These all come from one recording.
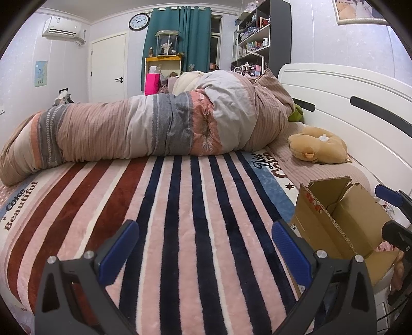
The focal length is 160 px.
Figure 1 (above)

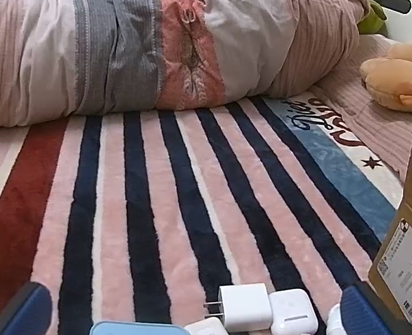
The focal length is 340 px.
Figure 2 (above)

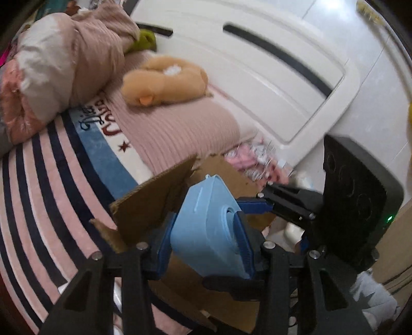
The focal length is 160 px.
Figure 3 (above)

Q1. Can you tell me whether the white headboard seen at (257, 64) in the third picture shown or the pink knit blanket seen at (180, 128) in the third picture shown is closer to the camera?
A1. Closer: the pink knit blanket

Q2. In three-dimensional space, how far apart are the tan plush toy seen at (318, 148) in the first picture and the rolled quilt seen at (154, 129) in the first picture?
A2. approx 61.2 cm

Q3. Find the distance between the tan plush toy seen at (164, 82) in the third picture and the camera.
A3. That's 38.2 cm.

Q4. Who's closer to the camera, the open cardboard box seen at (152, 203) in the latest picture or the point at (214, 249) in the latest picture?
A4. The point at (214, 249) in the latest picture, by the look of it.

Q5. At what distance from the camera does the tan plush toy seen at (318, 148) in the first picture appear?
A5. The camera is 47.4 cm from the tan plush toy seen at (318, 148) in the first picture.

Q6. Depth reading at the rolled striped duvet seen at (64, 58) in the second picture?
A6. Depth: 51.8 cm.

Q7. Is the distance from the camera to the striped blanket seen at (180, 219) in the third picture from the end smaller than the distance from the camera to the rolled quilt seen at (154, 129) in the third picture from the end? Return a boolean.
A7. True

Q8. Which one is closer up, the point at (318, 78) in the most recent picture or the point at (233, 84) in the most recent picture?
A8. The closer one is the point at (318, 78) in the most recent picture.

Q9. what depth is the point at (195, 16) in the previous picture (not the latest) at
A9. Roughly 58.3 cm.

